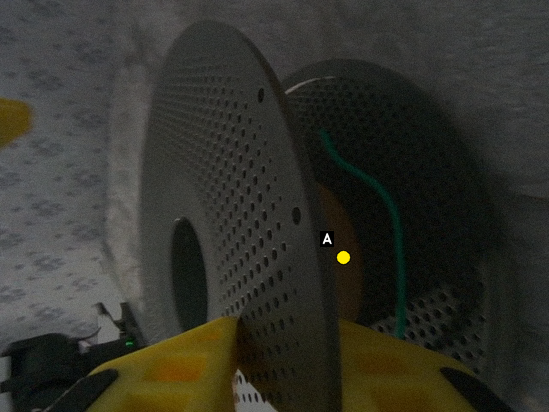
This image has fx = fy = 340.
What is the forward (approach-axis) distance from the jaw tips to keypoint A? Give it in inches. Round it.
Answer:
2in ahead.
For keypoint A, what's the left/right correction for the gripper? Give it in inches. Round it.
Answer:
Approximately 1in right.
